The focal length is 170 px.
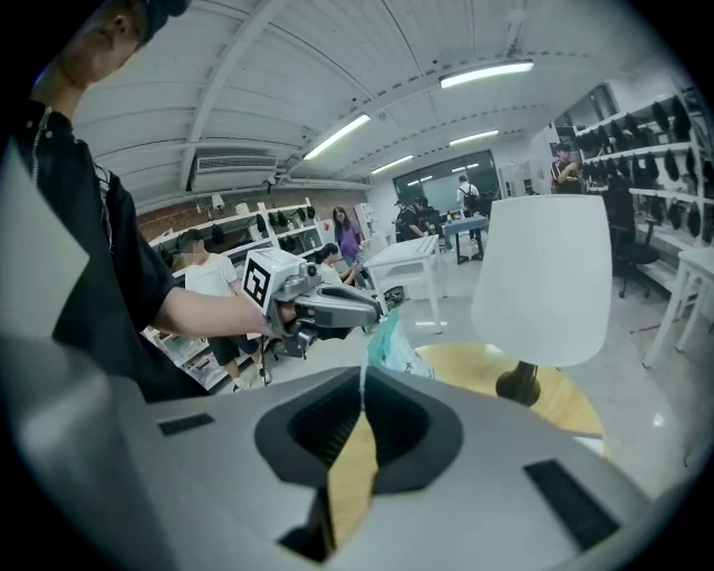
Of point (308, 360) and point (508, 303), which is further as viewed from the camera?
point (308, 360)

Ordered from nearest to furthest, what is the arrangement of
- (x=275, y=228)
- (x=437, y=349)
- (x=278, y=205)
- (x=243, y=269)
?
(x=437, y=349)
(x=243, y=269)
(x=275, y=228)
(x=278, y=205)

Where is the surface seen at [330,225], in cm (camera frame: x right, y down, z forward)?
(-72.2, -127.5, 350.9)

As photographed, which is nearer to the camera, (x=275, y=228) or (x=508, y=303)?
(x=508, y=303)

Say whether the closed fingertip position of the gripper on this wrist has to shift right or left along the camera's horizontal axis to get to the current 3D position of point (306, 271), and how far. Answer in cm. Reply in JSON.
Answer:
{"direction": "left", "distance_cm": 7.8}

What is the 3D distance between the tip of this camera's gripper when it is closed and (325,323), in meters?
0.098

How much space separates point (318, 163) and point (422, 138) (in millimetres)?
2540

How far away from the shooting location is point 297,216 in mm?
2860

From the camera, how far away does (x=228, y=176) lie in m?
1.931

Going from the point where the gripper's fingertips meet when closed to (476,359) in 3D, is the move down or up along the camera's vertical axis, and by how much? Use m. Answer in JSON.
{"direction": "down", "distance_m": 0.145}

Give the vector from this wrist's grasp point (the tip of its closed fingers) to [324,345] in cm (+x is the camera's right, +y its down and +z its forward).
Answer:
(-48.9, 70.5, 188.5)

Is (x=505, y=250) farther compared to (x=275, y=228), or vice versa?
(x=275, y=228)

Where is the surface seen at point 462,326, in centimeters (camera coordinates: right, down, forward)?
(97.2, 41.5, 150.0)

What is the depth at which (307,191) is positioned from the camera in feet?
12.654

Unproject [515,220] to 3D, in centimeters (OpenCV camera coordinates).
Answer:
(16.4, -6.9, 13.8)

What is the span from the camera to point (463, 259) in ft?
9.691

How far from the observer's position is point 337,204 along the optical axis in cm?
473.0

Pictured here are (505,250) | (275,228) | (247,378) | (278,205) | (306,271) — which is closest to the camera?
(505,250)

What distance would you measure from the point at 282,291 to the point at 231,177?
319.8cm

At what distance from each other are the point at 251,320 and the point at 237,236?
3088 millimetres

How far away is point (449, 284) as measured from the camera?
7.639ft

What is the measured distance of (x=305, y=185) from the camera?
11.570ft

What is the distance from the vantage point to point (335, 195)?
4676 mm

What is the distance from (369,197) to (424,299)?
4.512 meters

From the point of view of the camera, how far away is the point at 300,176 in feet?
12.248

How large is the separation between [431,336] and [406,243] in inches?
40.08

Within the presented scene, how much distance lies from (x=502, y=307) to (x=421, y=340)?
1504 mm
